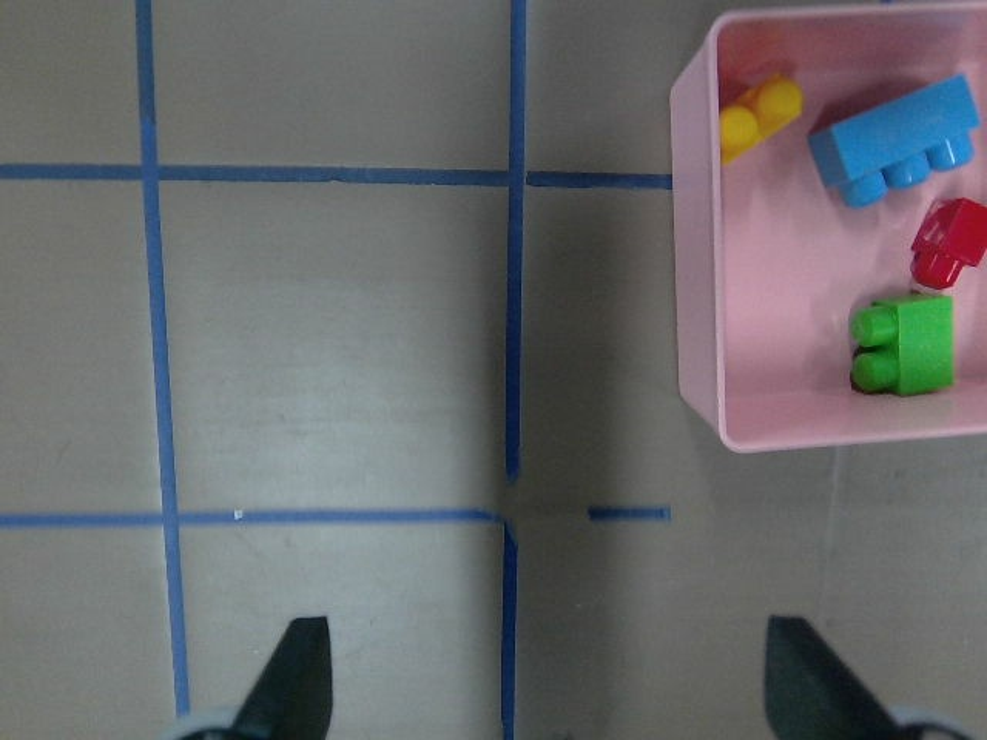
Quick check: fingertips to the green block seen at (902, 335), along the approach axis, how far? About 12.8 inches along the axis.
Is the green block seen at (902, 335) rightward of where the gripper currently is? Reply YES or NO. YES.
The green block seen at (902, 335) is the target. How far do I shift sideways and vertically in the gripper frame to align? The gripper should go 10.0 inches right and 1.8 inches up.
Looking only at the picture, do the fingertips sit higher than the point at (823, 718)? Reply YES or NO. YES.
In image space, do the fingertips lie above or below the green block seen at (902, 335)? The fingertips appear below the green block seen at (902, 335) in the picture.
